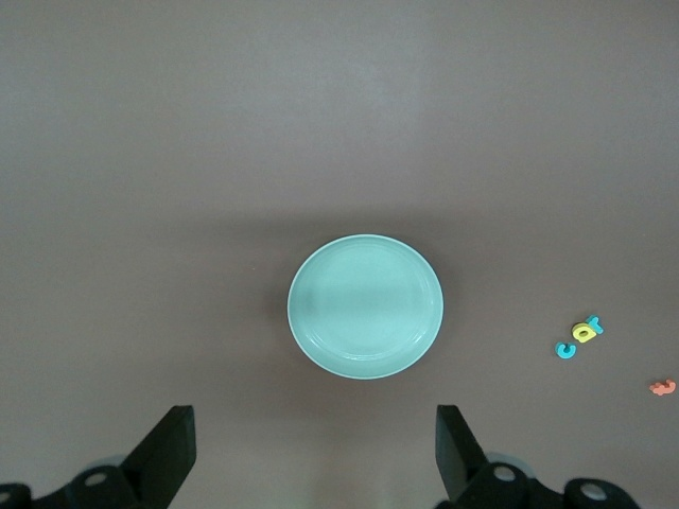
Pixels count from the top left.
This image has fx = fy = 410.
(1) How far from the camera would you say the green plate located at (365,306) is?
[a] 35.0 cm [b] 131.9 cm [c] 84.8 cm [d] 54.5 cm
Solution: [d] 54.5 cm
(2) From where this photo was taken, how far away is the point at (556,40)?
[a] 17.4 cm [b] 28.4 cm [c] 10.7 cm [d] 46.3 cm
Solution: [d] 46.3 cm
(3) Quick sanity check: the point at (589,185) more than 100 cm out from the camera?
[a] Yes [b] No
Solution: [b] No
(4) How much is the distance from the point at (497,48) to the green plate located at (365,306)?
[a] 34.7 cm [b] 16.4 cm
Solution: [a] 34.7 cm
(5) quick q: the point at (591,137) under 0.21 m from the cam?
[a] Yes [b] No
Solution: [b] No
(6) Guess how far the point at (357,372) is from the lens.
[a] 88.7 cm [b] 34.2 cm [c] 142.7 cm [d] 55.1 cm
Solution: [d] 55.1 cm
